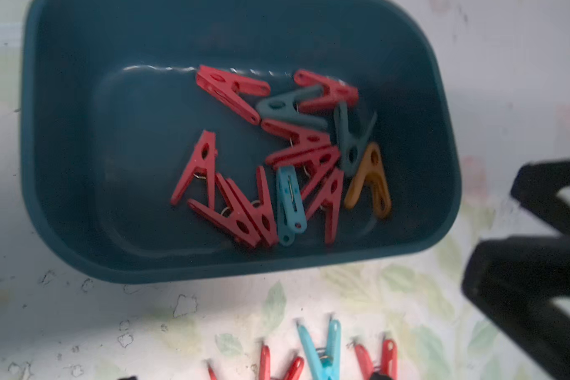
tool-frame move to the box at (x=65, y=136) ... left: 107 millimetres, then up: 56 millimetres, then forward: 102 millimetres
